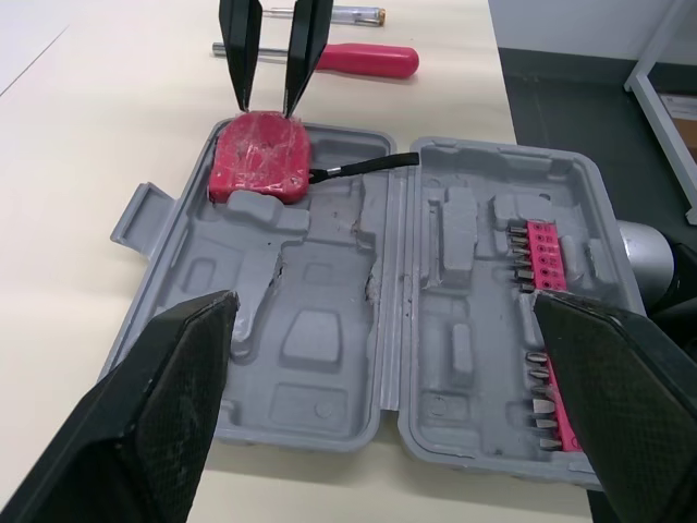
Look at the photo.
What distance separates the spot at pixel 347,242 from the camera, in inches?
9.6 inches
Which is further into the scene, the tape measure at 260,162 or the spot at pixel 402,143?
the spot at pixel 402,143
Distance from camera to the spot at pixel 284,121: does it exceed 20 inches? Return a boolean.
false
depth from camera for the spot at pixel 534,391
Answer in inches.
7.5 inches
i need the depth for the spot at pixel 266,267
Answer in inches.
8.6 inches
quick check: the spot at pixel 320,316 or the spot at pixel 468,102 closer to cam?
the spot at pixel 320,316
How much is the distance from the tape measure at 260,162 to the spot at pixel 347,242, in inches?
2.8 inches
